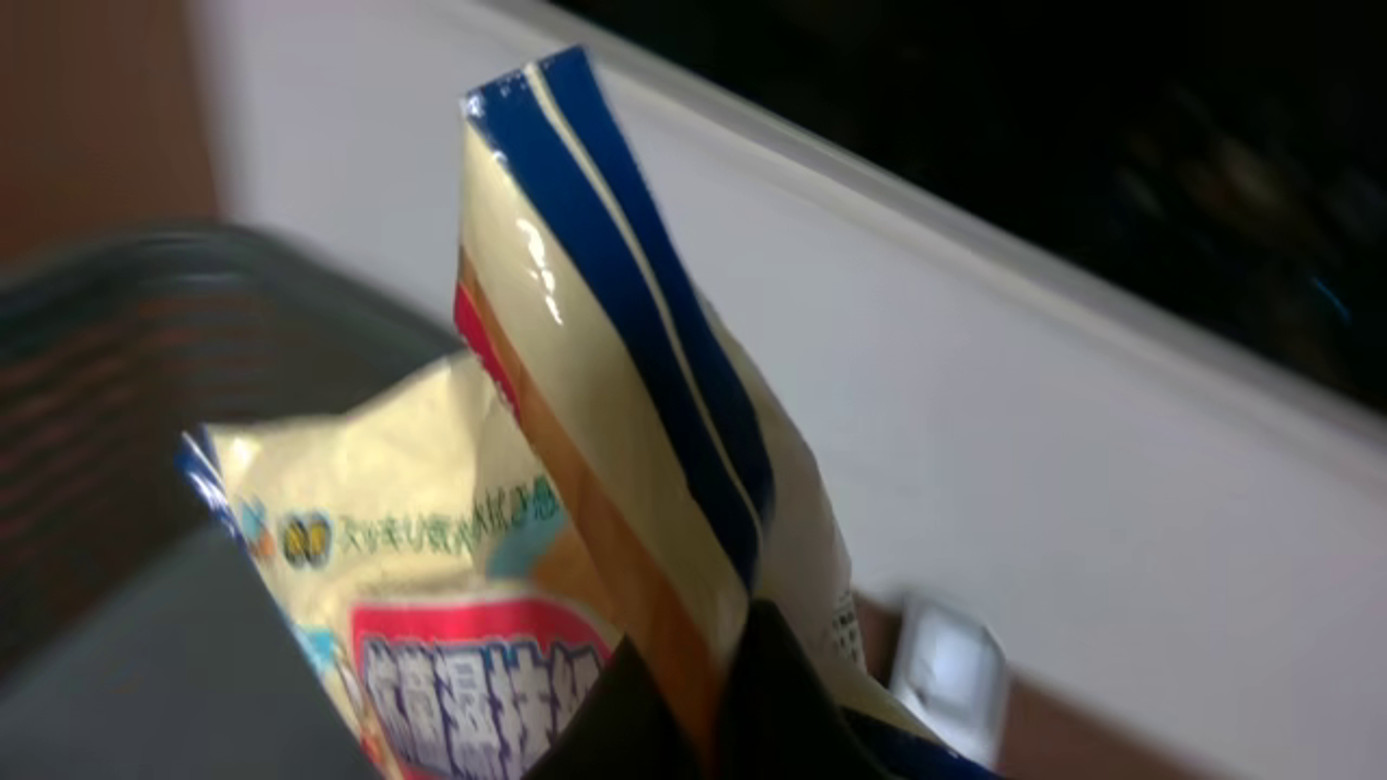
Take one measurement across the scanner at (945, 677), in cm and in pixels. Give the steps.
Real span ≈ 9.6 cm
Edge pixels: (894, 668), (1007, 689)
Apparent span = √((1007 - 894)² + (689 - 668)²) = 115 px
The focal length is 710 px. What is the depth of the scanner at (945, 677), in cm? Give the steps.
Depth = focal length · real span / apparent span = 710 · 9.6 / 115 = 59.3 cm
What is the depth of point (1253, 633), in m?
0.565
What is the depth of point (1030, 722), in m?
0.686
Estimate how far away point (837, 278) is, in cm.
52.1
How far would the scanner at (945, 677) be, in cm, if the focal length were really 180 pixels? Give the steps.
Depth = focal length · real span / apparent span = 180 · 9.6 / 115 = 15.0 cm
